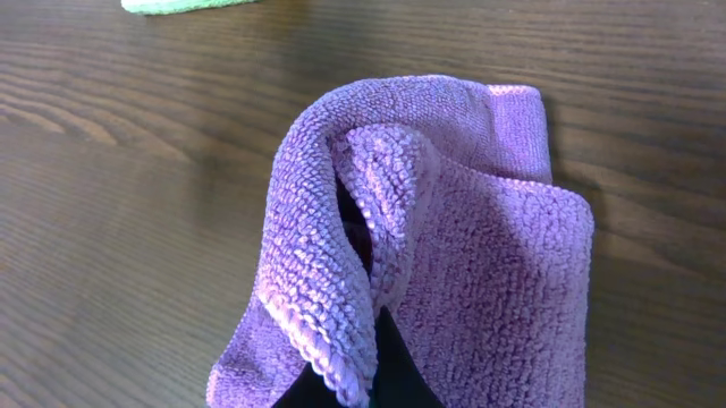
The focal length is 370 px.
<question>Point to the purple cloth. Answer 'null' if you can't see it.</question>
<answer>(x=488, y=272)</answer>
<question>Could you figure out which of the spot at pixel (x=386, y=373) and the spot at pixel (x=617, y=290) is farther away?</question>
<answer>the spot at pixel (x=617, y=290)</answer>
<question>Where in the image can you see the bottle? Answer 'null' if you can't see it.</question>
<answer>null</answer>
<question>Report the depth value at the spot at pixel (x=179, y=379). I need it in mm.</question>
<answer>about 195 mm</answer>
